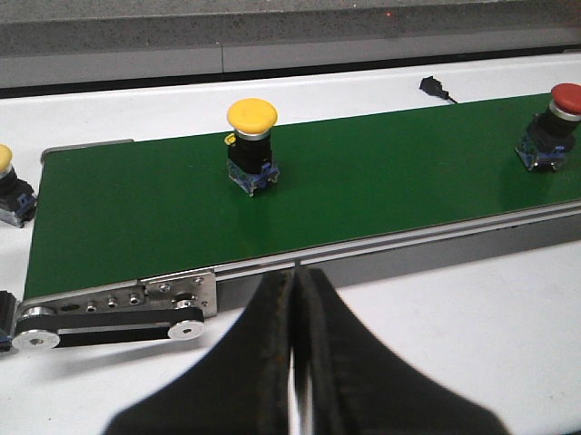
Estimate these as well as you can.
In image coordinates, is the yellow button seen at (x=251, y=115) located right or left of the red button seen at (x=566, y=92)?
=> left
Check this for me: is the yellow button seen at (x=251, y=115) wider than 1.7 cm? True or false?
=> true
